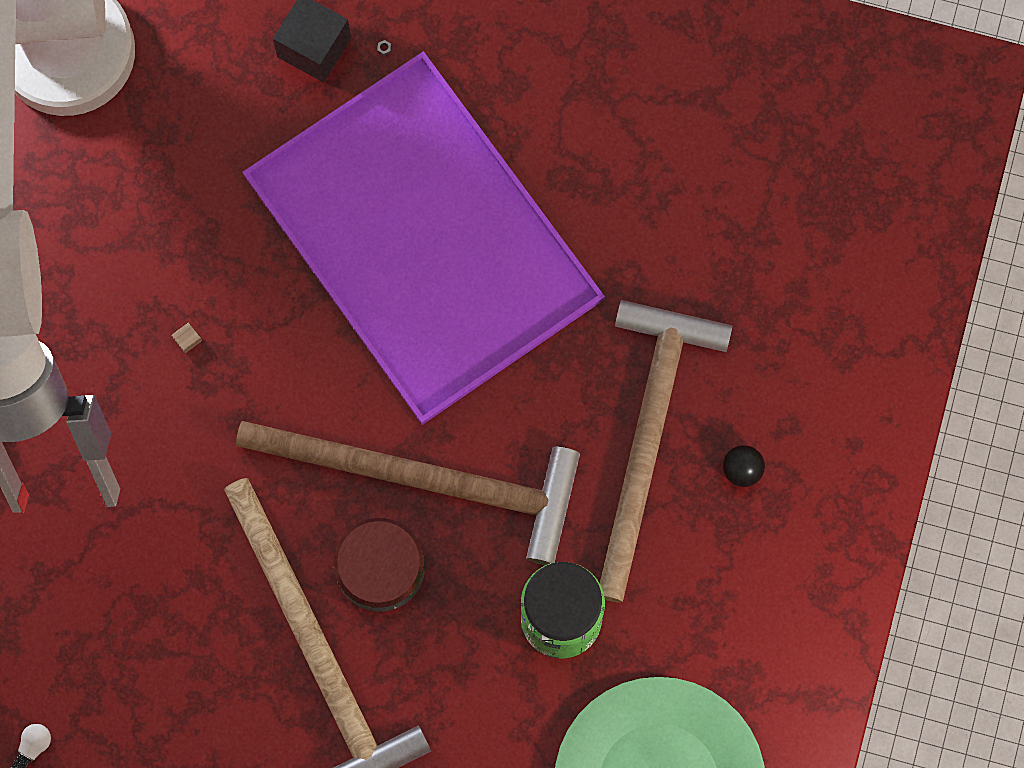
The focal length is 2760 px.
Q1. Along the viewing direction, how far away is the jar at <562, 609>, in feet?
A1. Around 8.2 feet.

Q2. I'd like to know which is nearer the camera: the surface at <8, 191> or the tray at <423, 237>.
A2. The surface at <8, 191>, by the look of it.

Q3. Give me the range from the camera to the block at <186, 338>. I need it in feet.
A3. Approximately 8.7 feet.

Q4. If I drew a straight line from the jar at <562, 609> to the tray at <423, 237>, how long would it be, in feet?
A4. About 1.4 feet.

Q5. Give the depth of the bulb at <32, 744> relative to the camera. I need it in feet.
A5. 8.4 feet from the camera.

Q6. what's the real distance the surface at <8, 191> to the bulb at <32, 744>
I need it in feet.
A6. 1.9 feet or so.

